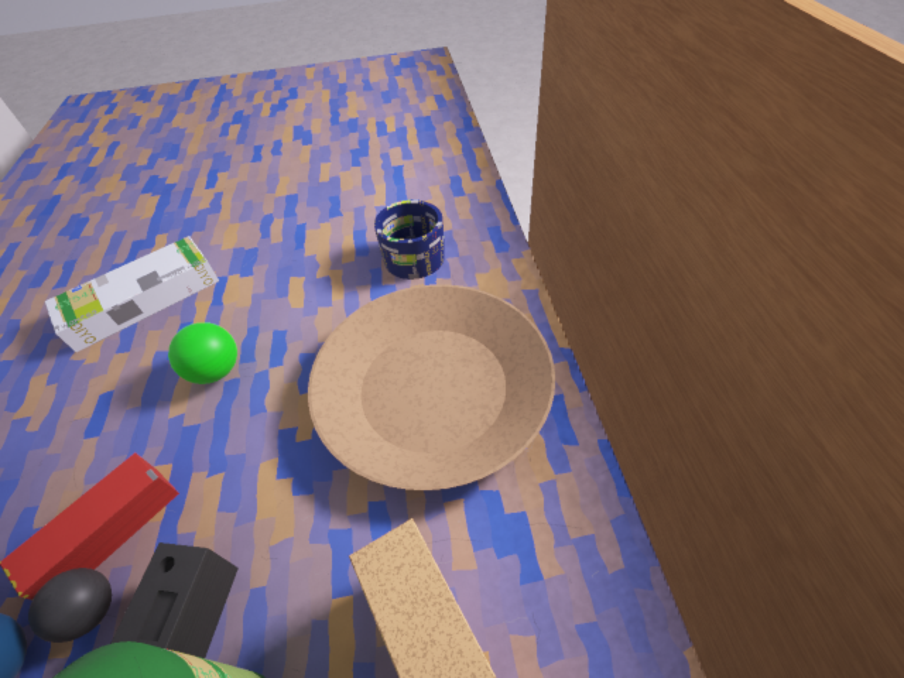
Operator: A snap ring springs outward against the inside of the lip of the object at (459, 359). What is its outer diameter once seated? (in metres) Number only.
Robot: 0.20
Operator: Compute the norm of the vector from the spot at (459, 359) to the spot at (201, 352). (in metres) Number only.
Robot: 0.22
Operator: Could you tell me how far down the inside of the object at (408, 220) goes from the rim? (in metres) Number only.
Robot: 0.05
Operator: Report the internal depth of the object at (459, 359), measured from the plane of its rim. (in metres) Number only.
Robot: 0.02
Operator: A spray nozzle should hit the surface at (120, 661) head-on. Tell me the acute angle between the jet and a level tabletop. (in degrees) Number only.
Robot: 29
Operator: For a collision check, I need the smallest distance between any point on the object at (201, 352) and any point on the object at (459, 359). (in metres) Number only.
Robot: 0.08
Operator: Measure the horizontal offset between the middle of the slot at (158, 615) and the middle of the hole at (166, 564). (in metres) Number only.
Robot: 0.03
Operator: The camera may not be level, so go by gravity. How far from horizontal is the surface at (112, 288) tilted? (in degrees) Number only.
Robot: 0
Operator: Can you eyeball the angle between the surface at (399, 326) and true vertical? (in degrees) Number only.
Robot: 58
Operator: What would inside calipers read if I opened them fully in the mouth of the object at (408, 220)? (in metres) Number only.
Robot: 0.06
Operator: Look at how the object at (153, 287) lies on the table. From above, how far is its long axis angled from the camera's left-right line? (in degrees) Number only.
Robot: 39
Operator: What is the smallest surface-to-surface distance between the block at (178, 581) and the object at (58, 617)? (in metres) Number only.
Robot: 0.04
